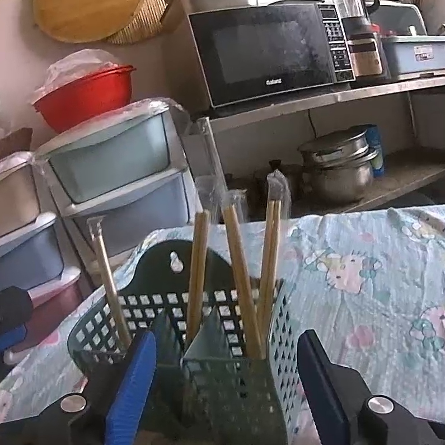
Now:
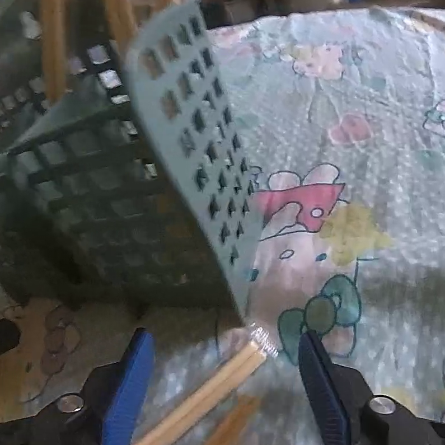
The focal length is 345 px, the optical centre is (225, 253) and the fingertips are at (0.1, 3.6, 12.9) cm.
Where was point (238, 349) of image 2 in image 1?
out of view
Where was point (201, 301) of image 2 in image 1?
[265, 443]
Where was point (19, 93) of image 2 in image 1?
[156, 297]
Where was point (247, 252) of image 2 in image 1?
[294, 417]
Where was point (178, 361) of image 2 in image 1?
out of view
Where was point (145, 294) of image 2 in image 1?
[232, 437]
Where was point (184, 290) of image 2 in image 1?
[256, 437]
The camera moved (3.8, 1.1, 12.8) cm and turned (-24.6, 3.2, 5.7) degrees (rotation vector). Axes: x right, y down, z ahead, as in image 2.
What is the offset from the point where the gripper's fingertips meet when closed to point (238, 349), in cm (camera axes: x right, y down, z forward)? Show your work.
In image 1: out of view, so can't triangulate
Depth ~ 14.2 cm
Right of the camera ~ 0.6 cm
Down from the camera ~ 4.1 cm
Offset = (right, down, depth) - fingertips = (0.6, 4.1, 14.2) - (0.1, 3.6, 12.9) = (0.5, 0.5, 1.3) cm
Would closing now pinch that exact spot? maybe
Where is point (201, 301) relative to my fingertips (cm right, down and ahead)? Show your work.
In image 1: (265, 443)
Lens distortion: too large to triangulate
Depth ~ 15.6 cm
Right of the camera = (x - centre x) * depth / focal length = (201 - 225) * 15.6 / 345 = -1.1 cm
Down from the camera = (y - centre y) * depth / focal length = (301 - 253) * 15.6 / 345 = 2.2 cm
Offset = (right, down, depth) - fingertips = (-1.1, 2.2, 15.6) - (0.1, 3.6, 12.9) = (-1.2, -1.4, 2.7) cm
Would closing now pinch that exact spot? no
